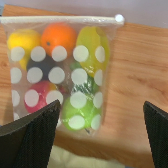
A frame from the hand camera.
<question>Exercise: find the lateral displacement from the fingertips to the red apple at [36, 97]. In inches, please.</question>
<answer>left 5 in</answer>
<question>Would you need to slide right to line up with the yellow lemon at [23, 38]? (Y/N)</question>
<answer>N</answer>
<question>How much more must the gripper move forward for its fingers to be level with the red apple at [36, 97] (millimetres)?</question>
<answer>77 mm</answer>
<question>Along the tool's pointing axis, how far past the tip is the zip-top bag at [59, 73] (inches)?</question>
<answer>5 in</answer>
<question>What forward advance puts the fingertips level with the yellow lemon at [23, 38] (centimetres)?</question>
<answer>18 cm</answer>
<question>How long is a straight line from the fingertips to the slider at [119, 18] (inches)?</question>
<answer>10 in</answer>
